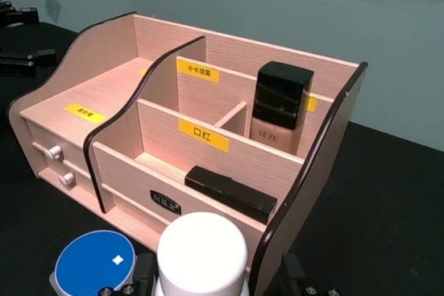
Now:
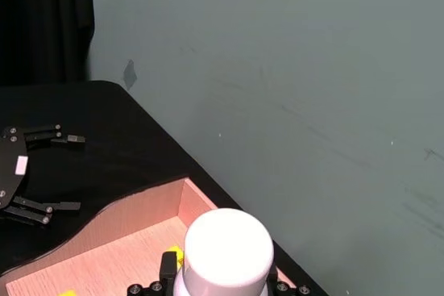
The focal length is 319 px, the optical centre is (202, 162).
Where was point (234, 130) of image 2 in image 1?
[164, 3]
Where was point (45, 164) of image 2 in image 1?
[6, 86]
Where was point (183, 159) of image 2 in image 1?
hidden
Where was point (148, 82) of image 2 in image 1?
[73, 3]
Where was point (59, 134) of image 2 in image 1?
[11, 8]
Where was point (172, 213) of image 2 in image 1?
[133, 53]
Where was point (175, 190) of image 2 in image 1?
[129, 27]
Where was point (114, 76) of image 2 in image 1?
hidden
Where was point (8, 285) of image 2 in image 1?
[21, 112]
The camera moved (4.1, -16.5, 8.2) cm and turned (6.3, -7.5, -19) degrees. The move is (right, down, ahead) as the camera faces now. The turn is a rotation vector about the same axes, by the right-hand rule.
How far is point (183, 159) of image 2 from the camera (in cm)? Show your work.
In image 1: hidden, so can't triangulate
Estimated depth ≈ 60.2 cm
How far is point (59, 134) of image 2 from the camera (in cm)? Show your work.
In image 1: (11, 8)
Lens distortion: small
Without the rotation = (11, 8) rotated by (-6.3, 7.5, 19) degrees = (119, 15)
Shift in y = 15 − 134 = -119 px
Pixels from centre = 15 − 162 = -147 px
Depth = (focal length × move down − pixels from centre × move ahead) ÷ shift = (319 × (-16.5) − (-147) × 8.2) ÷ (-119) = (-5263.5 − (-1205.4)) ÷ (-119) = -4058.1 ÷ (-119) = 34.1 cm
